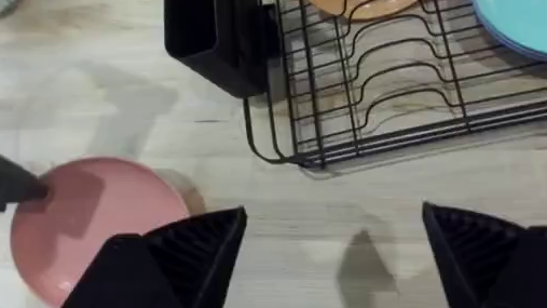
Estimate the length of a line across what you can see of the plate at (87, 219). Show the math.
Real span ≈ 16.8 cm
Edge pixels: (15, 266), (151, 170)
Span in the image = √((151 − 15)² + (266 − 170)²) = 166 px
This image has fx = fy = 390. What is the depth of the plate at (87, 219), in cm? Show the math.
Distance = focal length × real span ÷ span in the image = 390 × 16.8 ÷ 166 = 39.5 cm
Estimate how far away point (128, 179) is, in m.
0.406
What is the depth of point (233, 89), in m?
0.402
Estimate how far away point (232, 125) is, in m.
0.458
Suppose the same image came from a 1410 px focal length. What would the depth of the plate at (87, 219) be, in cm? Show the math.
Distance = focal length × real span ÷ span in the image = 1410 × 16.8 ÷ 166 = 142.7 cm
